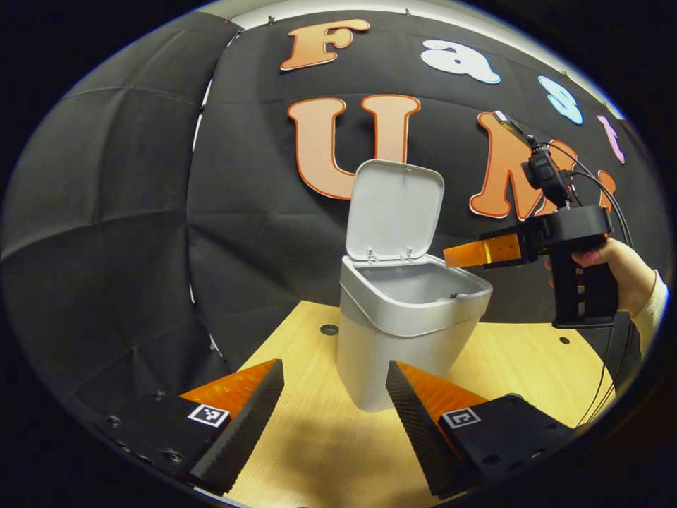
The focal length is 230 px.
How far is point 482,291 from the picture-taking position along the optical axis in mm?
313

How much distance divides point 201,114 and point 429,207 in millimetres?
684

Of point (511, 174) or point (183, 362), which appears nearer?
point (511, 174)

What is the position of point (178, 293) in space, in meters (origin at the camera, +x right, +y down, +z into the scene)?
(-0.472, 0.132, 0.537)

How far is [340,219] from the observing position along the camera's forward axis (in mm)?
577

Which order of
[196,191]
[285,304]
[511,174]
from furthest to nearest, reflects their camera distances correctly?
[285,304] > [196,191] > [511,174]

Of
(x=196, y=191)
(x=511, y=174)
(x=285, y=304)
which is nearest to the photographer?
(x=511, y=174)

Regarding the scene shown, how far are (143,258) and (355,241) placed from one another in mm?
516

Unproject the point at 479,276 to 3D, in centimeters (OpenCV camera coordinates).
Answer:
(39.8, 6.8, 54.2)

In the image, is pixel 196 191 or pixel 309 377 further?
pixel 196 191

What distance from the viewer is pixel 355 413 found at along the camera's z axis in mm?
333

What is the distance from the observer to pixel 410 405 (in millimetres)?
86

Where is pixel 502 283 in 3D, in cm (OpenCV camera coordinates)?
(48.4, 9.7, 53.2)

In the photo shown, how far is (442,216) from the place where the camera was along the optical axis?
1.674ft

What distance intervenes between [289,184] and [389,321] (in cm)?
46.9

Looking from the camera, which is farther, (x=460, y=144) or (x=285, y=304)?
(x=285, y=304)

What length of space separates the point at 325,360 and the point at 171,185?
0.65 m

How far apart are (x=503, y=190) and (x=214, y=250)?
80.9 cm

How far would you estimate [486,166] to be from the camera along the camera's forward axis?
42.9 centimetres

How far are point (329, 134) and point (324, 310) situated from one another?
58.6cm

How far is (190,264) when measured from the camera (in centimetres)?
57.3

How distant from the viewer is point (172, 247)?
1.646ft

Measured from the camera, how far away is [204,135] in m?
0.46
